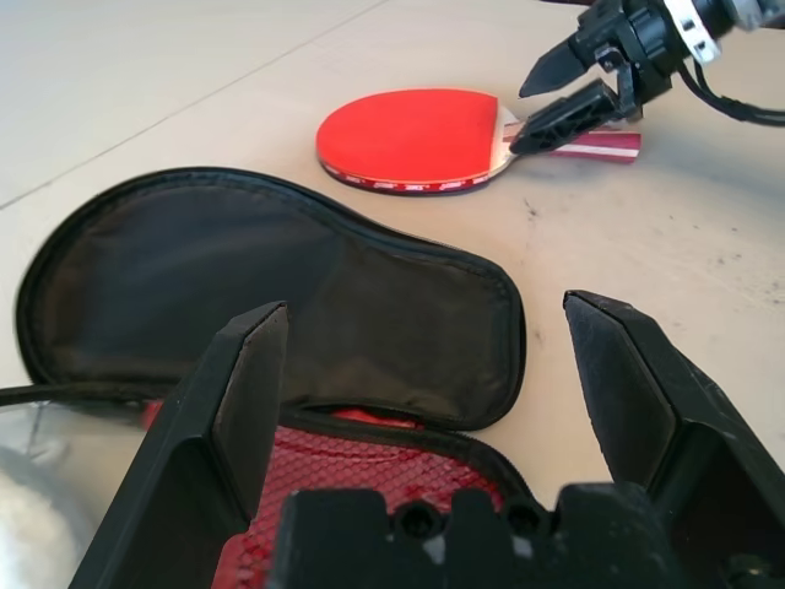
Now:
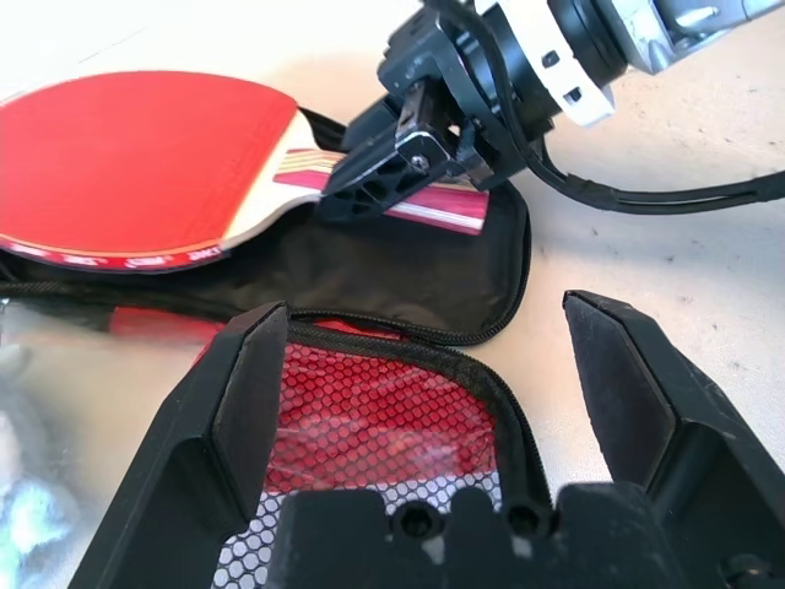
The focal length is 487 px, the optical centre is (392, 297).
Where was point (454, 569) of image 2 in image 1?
on the gripper
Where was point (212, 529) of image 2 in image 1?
on the gripper
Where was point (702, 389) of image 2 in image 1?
on the gripper
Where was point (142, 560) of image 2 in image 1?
on the gripper
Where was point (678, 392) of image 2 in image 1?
on the gripper
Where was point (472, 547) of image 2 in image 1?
on the gripper
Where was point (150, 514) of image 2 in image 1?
on the gripper
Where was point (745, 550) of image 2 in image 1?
on the gripper
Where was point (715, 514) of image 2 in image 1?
on the gripper
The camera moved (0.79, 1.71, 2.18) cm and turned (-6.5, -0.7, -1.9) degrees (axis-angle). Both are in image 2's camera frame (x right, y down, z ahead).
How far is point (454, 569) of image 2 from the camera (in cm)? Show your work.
Match in image 1: it moves with the camera, so can't triangulate
Depth ~ 5.5 cm
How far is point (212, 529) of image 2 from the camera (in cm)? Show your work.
Match in image 1: it moves with the camera, so can't triangulate
Depth ~ 8.7 cm
